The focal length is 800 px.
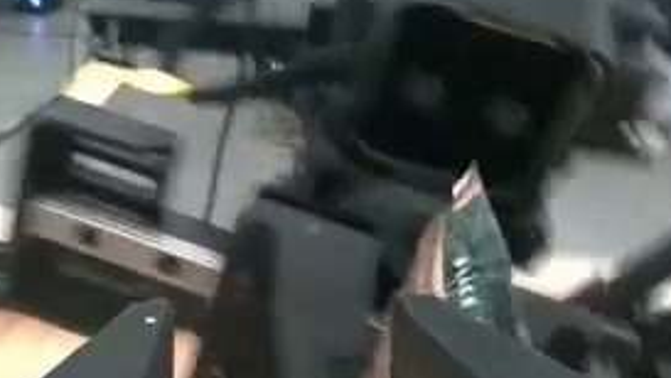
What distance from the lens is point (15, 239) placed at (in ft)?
0.628

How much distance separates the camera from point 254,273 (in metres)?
0.165

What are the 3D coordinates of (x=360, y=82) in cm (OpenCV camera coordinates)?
(0.5, -2.4, 18.3)

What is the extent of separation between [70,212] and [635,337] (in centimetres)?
13.2

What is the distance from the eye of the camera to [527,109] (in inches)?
7.01

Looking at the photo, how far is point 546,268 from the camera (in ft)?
2.269

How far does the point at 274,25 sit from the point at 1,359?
631 millimetres

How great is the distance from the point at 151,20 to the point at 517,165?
92.2 centimetres

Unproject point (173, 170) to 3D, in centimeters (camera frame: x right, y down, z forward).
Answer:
(-4.0, -0.5, 19.3)

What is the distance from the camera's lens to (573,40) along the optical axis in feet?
0.543

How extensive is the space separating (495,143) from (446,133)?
11mm

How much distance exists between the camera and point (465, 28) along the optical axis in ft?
0.546

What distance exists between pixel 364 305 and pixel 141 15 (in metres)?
0.955

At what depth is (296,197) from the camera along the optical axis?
18.1 cm

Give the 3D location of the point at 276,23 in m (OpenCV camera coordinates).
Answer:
(-0.078, -0.212, 1.018)

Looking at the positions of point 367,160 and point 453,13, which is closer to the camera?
point 453,13

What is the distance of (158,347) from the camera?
86mm

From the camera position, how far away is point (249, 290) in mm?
165
